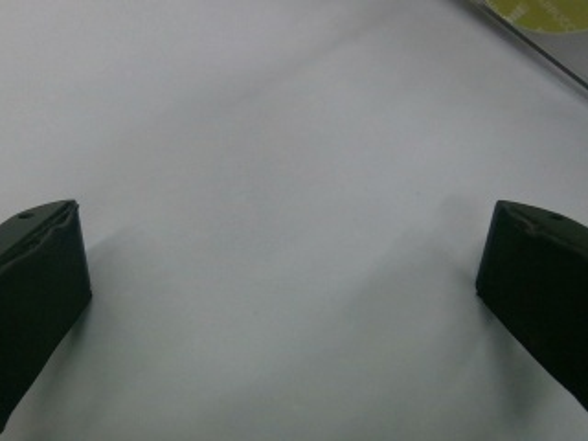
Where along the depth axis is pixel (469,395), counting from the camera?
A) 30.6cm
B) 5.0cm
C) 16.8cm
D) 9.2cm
D
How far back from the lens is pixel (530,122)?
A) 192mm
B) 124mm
B
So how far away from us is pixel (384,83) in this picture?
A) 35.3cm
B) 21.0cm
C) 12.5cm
C
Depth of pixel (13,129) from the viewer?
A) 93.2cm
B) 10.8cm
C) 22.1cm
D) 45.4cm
B
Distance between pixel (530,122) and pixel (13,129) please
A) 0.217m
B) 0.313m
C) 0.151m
C
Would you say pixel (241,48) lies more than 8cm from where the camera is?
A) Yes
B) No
A
